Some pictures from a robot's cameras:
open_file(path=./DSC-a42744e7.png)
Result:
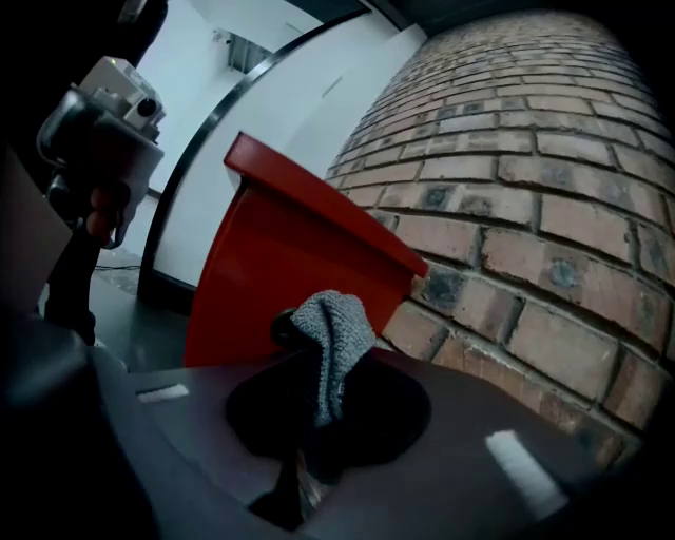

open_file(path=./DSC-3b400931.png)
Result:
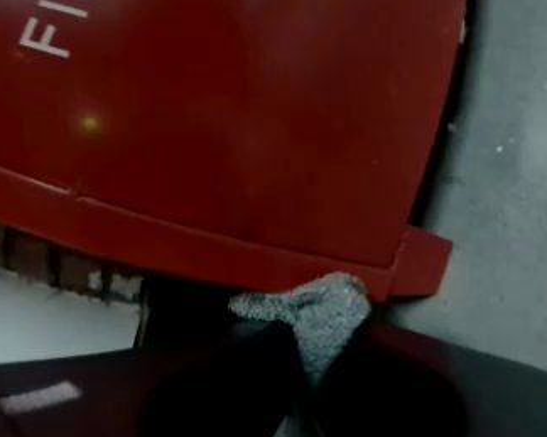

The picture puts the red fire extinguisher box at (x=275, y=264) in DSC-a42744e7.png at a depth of 89 mm.
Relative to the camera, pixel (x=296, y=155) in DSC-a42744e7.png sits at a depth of 560 mm.
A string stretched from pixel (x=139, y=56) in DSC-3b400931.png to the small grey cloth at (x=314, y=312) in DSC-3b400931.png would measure 107 mm.
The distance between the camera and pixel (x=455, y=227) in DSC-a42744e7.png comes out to 165 mm.
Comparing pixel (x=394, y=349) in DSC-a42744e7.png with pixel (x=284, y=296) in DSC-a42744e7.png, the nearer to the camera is pixel (x=284, y=296) in DSC-a42744e7.png.
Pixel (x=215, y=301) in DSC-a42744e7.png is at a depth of 75 mm.
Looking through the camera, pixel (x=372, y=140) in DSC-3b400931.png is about 87 mm away.
